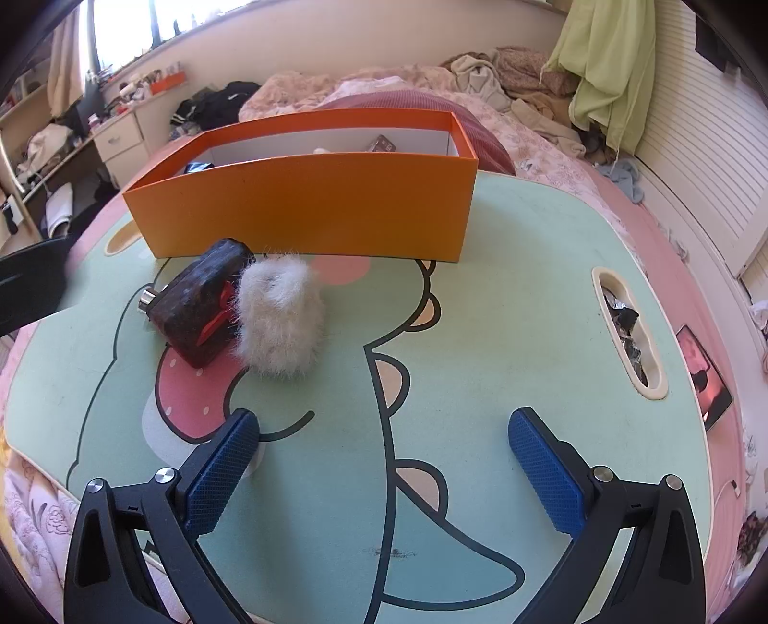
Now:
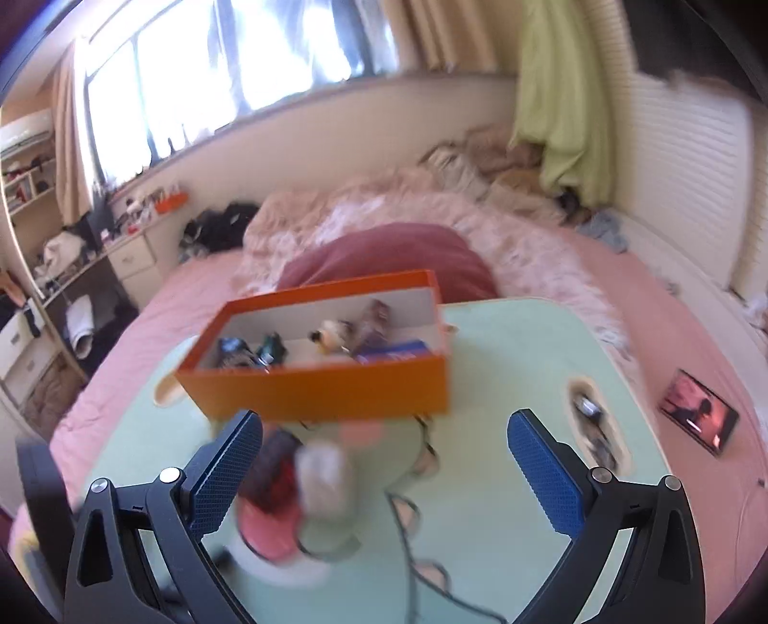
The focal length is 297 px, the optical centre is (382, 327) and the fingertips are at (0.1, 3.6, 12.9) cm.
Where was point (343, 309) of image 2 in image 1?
[342, 141]
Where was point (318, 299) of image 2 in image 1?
[314, 128]
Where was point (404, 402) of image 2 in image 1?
[408, 230]
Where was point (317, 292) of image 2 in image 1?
[313, 120]
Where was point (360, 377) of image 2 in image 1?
[354, 173]
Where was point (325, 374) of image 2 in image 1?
[308, 162]
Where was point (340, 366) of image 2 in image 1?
[328, 154]
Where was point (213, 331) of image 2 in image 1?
[180, 158]
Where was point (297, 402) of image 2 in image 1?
[266, 217]
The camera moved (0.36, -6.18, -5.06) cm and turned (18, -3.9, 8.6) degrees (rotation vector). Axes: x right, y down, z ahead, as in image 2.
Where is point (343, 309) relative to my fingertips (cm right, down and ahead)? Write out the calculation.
Match in image 1: (342, 141)
Lens distortion: too large to triangulate
Estimated depth: about 32.9 cm
Right of the camera = (x - centre x) * depth / focal length = (343 - 382) * 32.9 / 297 = -4.3 cm
Down from the camera = (y - centre y) * depth / focal length = (309 - 327) * 32.9 / 297 = -2.0 cm
From the fingertips = (right, down, depth) - fingertips = (-4.3, -2.0, 32.9) - (0.1, 3.6, 12.9) = (-4.4, -5.6, 20.0) cm
Would the fingertips close on that exact spot? no
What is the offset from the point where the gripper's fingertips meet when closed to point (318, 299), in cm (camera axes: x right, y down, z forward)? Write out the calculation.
Match in image 1: (314, 128)
Lens distortion: too large to triangulate
Estimated depth: about 32.6 cm
Right of the camera: about -7.2 cm
Down from the camera: about -3.2 cm
From the fingertips = (right, down, depth) - fingertips = (-7.2, -3.2, 32.6) - (0.1, 3.6, 12.9) = (-7.3, -6.8, 19.7) cm
Would the fingertips close on that exact spot? no
